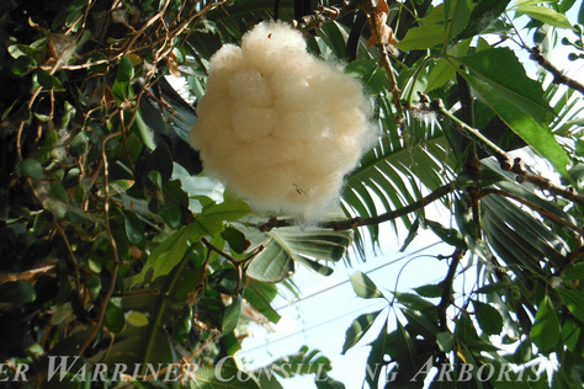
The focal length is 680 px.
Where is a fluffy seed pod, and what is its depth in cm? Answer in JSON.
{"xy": [280, 123], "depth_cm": 54.7}
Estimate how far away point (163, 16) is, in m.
0.665
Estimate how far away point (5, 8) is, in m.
0.635
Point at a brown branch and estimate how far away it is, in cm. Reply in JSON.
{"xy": [364, 219], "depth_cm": 65.5}
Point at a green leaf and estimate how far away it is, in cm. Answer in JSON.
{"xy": [523, 124], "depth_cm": 45.5}
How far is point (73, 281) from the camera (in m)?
0.607
